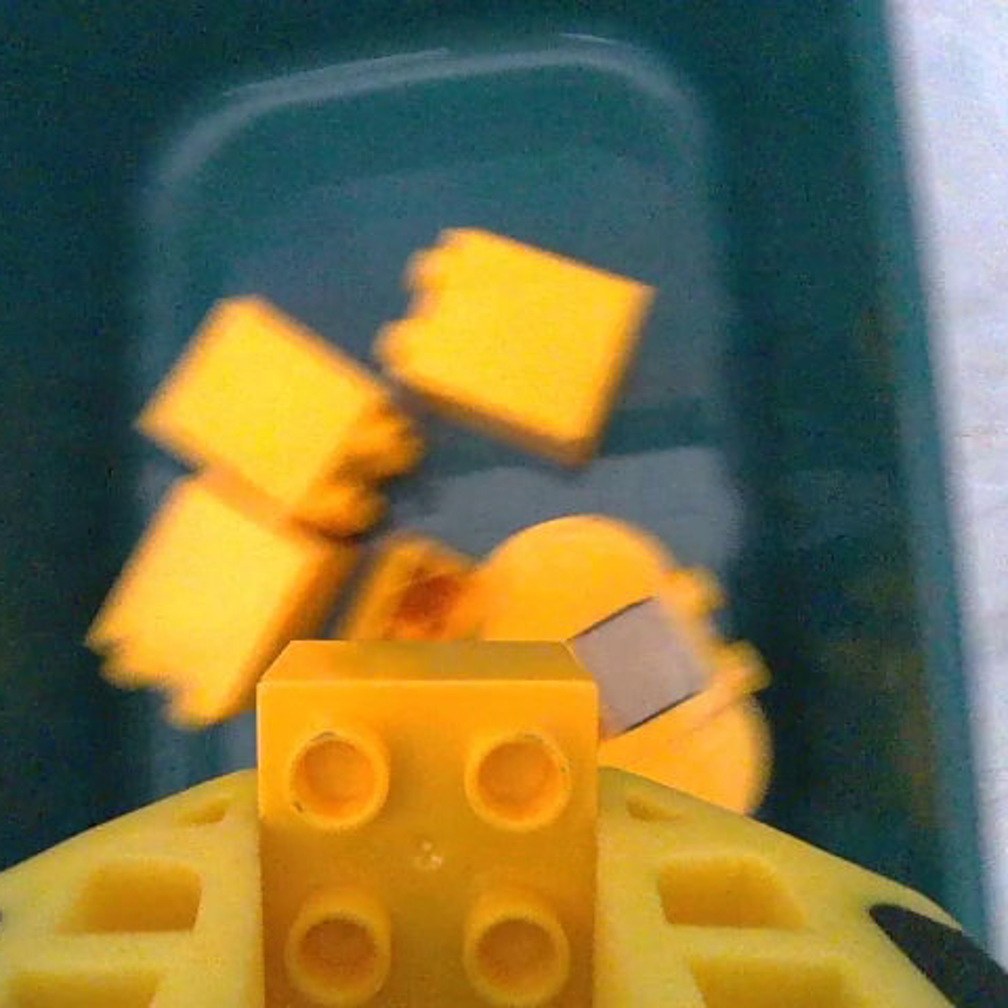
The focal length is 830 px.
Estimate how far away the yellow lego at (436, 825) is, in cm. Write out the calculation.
Actual size ≈ 2.7 cm
Opposite edges: (259, 825), (595, 825)
Apparent size = 595 − 259 = 336 px
Depth = focal length × actual size / apparent size = 830 × 2.7 / 336 = 6.7 cm
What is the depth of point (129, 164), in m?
0.198
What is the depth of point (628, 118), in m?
0.185
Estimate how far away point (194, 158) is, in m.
0.204
